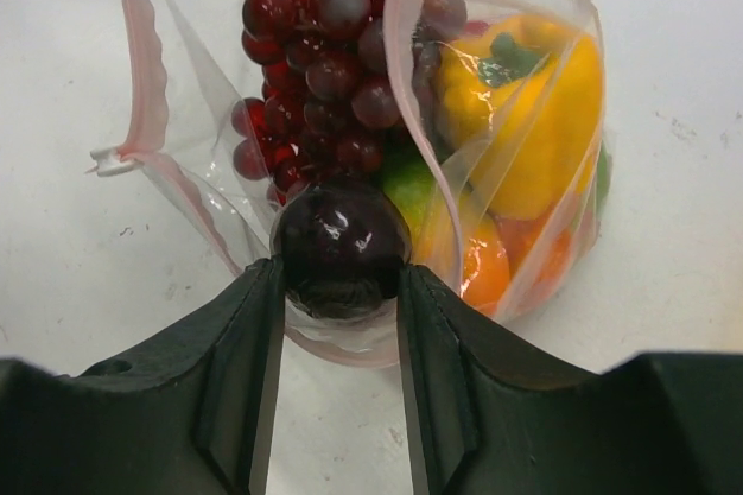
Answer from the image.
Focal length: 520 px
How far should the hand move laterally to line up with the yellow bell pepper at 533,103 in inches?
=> Maybe 2.9 in right.
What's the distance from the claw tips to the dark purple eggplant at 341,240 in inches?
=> The gap is 0.7 in.
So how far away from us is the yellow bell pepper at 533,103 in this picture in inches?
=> I'd say 7.8 in.
